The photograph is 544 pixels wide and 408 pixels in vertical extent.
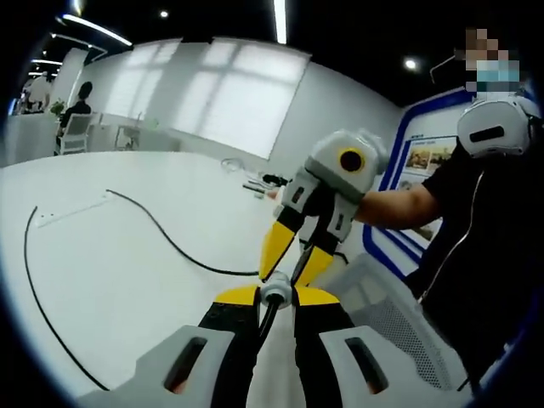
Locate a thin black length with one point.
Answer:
(264, 326)

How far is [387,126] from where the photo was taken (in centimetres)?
221.5

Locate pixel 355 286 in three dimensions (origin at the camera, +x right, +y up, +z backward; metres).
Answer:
(0.150, -0.151, -0.288)

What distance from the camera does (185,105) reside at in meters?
2.31

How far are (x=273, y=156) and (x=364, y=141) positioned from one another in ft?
7.77

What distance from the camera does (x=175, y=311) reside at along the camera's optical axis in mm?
201

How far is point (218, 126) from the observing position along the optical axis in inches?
93.95

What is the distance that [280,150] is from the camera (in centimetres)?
243.1

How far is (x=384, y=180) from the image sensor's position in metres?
2.28

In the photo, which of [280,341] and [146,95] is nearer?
[280,341]

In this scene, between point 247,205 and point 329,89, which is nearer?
point 247,205

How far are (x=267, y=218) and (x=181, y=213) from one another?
0.35 m

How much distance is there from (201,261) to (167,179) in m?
0.56

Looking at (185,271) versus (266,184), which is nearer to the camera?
(185,271)

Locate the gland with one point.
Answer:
(274,293)

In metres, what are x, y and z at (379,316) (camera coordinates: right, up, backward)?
(0.169, -0.179, -0.214)

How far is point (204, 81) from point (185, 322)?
312.0cm

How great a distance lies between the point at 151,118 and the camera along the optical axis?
2365 millimetres

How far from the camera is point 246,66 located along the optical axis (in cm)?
214.5
